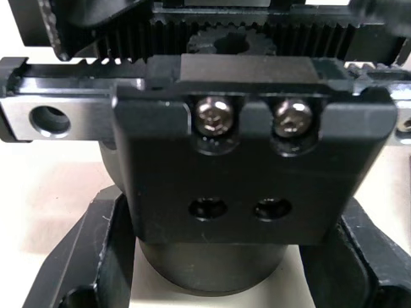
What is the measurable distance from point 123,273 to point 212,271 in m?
0.02

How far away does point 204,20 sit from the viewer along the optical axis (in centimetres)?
6.4

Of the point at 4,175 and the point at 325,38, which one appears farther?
the point at 4,175

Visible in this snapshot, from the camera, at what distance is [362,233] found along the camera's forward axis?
6.6 cm

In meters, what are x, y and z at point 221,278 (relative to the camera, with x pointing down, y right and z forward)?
(0.029, 0.004, 0.078)

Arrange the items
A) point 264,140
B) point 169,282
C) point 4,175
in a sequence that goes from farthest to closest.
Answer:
point 4,175, point 169,282, point 264,140

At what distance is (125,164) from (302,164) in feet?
0.09

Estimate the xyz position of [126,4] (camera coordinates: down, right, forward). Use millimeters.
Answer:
(-27, -14, 61)

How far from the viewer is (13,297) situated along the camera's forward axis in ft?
0.27

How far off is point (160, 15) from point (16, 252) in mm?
77

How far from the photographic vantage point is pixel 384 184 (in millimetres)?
121

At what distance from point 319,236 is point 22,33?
0.07 m

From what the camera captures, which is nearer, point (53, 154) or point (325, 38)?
point (325, 38)

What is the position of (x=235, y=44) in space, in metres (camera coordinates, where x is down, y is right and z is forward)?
(-0.020, 0.005, 0.062)

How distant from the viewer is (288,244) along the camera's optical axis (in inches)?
2.42

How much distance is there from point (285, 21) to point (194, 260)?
2.06 inches

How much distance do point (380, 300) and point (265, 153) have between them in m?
0.04

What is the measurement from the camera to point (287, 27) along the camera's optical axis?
0.216 ft

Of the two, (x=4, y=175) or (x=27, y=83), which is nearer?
(x=27, y=83)

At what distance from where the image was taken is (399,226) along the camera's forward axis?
0.356 ft

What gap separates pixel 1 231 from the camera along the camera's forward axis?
3.80 inches

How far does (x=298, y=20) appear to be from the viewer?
2.57 inches

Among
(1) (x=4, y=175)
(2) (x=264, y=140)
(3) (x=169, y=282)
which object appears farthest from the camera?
(1) (x=4, y=175)
